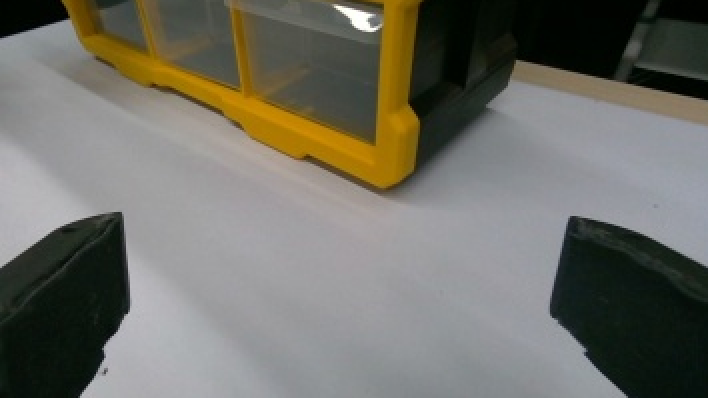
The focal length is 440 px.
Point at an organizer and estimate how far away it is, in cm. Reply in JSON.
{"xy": [345, 49], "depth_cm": 23.4}
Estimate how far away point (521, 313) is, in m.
0.191
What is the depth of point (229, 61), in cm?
31.2
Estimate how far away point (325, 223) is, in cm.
24.3
